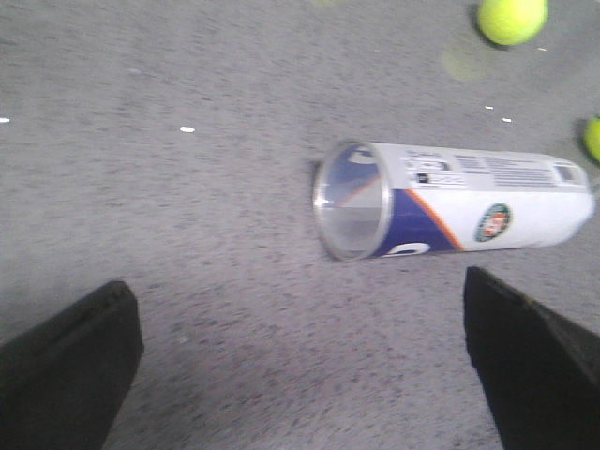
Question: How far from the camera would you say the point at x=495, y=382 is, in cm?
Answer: 8.8 cm.

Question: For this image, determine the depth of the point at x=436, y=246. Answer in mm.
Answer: 288 mm.

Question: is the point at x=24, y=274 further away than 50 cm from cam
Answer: No.

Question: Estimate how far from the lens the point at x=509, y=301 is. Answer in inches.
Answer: 3.4 in.

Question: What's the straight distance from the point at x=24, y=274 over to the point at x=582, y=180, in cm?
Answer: 36.4 cm.

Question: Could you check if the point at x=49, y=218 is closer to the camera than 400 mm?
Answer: Yes.

